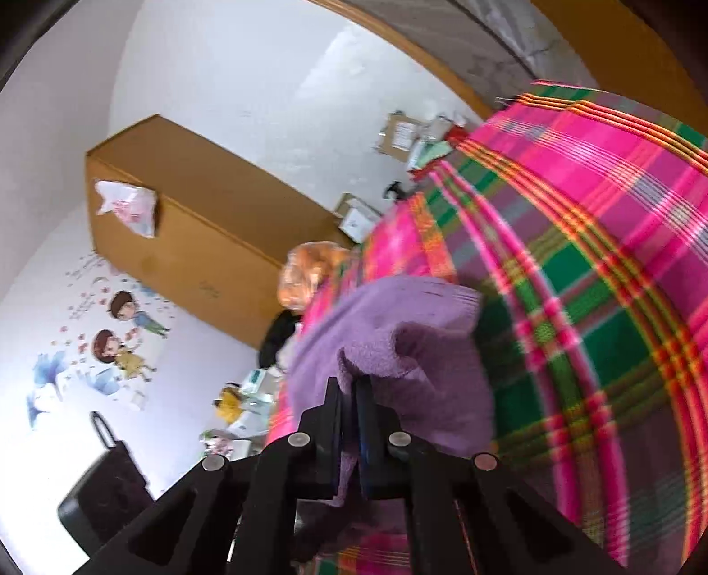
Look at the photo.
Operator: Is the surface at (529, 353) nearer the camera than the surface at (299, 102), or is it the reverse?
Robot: The surface at (529, 353).
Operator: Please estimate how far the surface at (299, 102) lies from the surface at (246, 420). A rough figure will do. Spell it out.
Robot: One thousand five hundred seventy-seven millimetres.
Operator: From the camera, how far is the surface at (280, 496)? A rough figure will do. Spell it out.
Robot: Fifty millimetres.
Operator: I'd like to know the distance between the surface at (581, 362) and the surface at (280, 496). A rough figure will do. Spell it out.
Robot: One hundred sixty-five millimetres.
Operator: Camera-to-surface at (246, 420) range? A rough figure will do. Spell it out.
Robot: One thousand one hundred seventy-seven millimetres.
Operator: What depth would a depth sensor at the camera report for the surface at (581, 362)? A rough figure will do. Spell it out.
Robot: One hundred sixteen millimetres.
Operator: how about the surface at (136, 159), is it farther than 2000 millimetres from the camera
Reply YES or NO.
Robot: NO.
